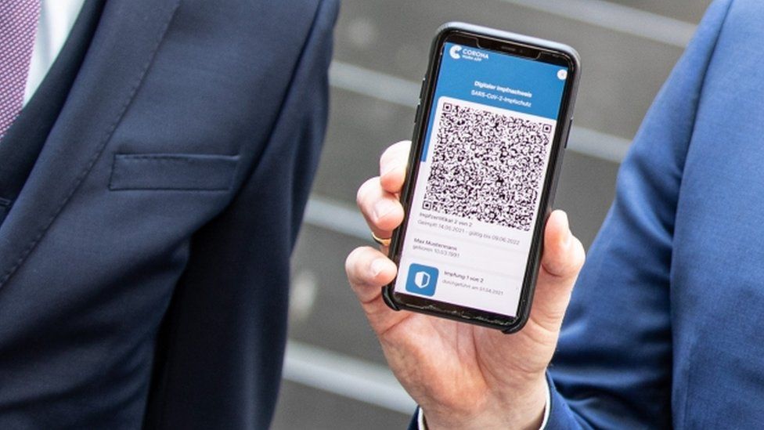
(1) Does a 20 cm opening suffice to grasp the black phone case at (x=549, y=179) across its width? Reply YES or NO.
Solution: YES
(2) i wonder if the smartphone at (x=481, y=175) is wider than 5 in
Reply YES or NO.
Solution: NO
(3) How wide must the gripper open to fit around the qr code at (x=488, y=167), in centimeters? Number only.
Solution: 5.6
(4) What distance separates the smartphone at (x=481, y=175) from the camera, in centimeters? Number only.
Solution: 94.9
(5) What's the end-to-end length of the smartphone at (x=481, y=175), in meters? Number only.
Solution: 0.146
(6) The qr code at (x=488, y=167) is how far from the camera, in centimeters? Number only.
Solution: 94.9
